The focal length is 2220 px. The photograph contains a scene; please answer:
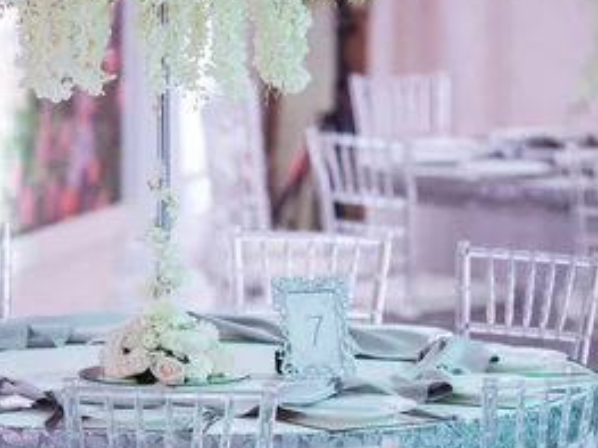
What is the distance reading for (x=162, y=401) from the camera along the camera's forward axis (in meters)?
4.40

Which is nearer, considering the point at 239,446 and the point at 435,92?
the point at 239,446

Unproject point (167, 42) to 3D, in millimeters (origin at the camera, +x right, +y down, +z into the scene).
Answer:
(-272, -375, 4585)

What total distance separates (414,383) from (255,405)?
395 millimetres

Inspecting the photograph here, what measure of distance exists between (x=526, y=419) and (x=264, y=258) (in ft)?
5.70

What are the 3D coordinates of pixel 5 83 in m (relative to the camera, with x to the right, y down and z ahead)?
(-1.21, -0.58, 9.13)

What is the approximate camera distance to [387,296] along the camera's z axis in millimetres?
7677

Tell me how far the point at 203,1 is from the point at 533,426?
1.11 m

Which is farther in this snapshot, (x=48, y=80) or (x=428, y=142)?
(x=428, y=142)

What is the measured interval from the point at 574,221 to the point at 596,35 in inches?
188

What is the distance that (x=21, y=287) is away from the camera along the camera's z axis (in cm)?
957

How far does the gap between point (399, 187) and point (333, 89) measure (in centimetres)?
254

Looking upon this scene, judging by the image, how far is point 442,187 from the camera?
8.09m

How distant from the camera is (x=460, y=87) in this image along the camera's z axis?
10.9 meters

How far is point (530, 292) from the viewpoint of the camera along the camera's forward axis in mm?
5855

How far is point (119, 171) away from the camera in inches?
426

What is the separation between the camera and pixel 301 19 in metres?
4.73

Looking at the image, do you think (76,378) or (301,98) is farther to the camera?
(301,98)

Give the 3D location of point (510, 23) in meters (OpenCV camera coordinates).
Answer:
(1.02, -0.97, 10.83)

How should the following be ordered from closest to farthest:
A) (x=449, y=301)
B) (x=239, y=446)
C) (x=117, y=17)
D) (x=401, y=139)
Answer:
(x=239, y=446)
(x=449, y=301)
(x=401, y=139)
(x=117, y=17)

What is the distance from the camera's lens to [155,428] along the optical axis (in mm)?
4319

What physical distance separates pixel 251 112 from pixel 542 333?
4.15 meters

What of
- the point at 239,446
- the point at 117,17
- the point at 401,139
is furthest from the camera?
the point at 117,17
